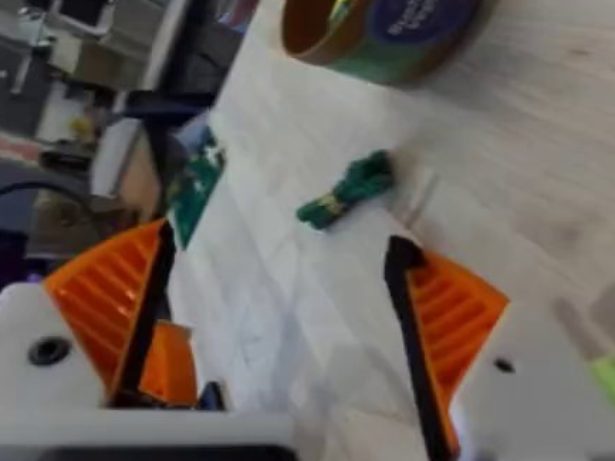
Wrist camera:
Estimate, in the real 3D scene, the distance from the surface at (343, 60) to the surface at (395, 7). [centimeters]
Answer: Approximately 5 cm.
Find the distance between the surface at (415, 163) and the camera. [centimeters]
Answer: Approximately 40 cm.
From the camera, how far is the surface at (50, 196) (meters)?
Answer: Approximately 1.45 m.
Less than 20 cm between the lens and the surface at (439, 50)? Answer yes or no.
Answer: No.
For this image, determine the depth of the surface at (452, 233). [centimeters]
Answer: Approximately 35 cm.
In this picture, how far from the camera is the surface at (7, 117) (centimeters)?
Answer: Approximately 458 cm.
